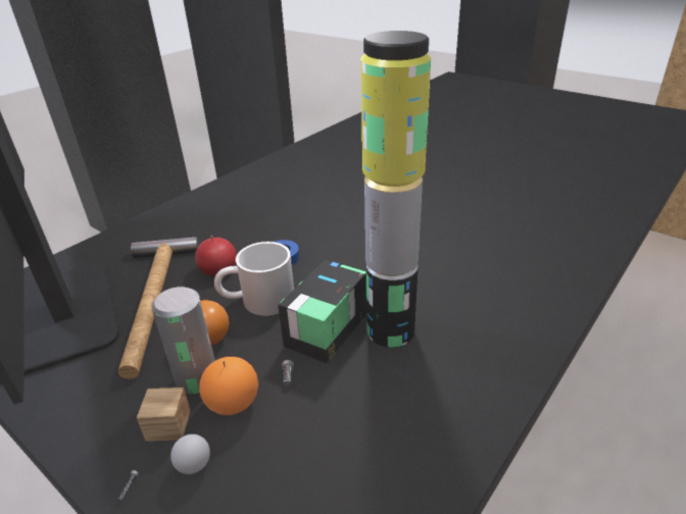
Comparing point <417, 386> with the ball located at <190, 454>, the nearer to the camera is the ball located at <190, 454>.
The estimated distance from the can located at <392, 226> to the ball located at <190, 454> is 32.5 centimeters.
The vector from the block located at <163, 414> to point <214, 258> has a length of 29.9 centimeters.
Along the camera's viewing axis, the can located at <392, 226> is 59.6 centimeters out.
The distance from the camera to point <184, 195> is 110.9 centimeters.
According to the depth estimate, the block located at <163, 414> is 58.0 centimeters from the camera.
